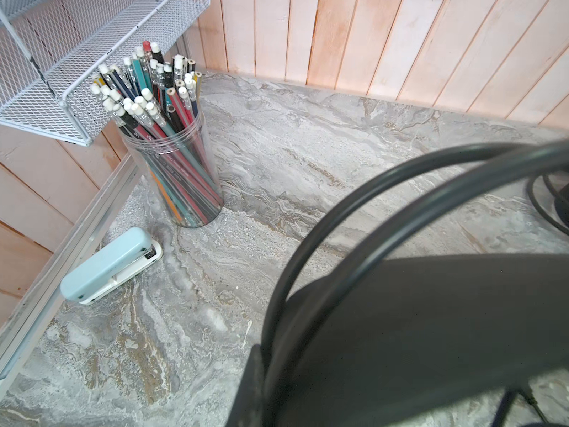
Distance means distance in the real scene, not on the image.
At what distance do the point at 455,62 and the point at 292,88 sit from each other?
30.9 cm

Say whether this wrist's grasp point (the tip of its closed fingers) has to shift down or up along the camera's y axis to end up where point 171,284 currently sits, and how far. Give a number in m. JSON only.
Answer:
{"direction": "down", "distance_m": 0.031}

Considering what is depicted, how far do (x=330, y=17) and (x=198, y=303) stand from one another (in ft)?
1.687

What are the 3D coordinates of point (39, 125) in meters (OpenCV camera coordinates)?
(-0.245, -0.083, 0.224)

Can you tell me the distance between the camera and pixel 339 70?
52.7 cm

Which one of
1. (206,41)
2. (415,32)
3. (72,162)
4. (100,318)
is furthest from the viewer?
(206,41)

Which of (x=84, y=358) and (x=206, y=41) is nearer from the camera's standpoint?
(x=84, y=358)

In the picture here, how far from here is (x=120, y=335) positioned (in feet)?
0.850

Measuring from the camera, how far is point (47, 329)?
255 millimetres

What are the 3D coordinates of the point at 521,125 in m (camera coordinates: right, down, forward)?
(0.455, -0.158, 0.500)

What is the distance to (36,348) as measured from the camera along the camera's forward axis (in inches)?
9.65

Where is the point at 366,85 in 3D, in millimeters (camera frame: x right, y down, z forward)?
(176, -259, 541)

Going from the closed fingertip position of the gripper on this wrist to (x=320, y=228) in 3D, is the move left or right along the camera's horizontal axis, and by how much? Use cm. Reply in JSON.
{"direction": "right", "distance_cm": 1.9}

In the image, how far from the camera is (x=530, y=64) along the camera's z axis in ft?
1.543

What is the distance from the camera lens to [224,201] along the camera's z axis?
14.26 inches

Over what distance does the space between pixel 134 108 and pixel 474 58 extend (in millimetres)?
583

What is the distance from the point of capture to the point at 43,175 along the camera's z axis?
312mm

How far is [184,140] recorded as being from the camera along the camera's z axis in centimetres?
22.7

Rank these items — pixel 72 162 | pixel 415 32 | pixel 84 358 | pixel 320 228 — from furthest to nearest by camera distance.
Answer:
1. pixel 415 32
2. pixel 72 162
3. pixel 84 358
4. pixel 320 228

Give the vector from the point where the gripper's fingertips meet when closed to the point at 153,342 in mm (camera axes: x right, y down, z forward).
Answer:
(-142, 84, 166)

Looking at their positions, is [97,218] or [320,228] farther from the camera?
[97,218]

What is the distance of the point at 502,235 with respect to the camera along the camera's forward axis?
0.368 m

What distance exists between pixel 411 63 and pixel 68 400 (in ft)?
2.326

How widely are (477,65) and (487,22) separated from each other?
6.6cm

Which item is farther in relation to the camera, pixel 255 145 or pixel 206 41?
pixel 206 41

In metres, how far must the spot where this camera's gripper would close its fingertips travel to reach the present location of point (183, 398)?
0.215

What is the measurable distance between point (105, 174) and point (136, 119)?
29.8 cm
